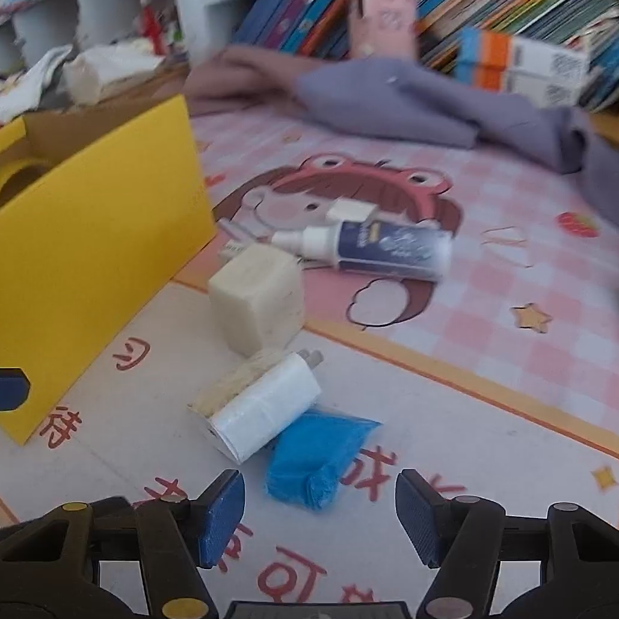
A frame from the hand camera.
- A card covers exactly one half of the image, left or right. Which half must it be if the yellow cardboard box at pixel x=35, y=287 is hidden?
- left
- With sorted(objs, key=lambda o: -o.x), would the yellow cardboard box at pixel x=35, y=287 appear after or before a detection at the image's centre column?
- after
